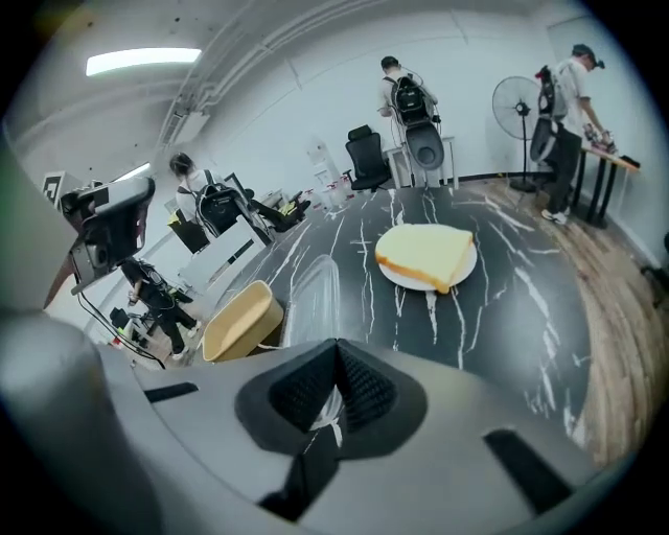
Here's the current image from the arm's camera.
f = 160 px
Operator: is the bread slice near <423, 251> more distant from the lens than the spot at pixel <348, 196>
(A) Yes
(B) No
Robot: (B) No
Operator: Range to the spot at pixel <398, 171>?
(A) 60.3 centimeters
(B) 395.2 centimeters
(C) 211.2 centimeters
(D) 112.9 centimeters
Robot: (C) 211.2 centimeters
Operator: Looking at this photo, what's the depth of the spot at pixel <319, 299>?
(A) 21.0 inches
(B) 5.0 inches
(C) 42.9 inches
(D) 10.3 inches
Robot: (D) 10.3 inches
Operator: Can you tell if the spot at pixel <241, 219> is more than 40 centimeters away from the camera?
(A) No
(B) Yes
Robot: (B) Yes
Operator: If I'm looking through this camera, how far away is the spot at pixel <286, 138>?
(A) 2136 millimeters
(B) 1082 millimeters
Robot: (A) 2136 millimeters
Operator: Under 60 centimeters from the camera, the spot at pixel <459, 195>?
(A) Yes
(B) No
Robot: (A) Yes
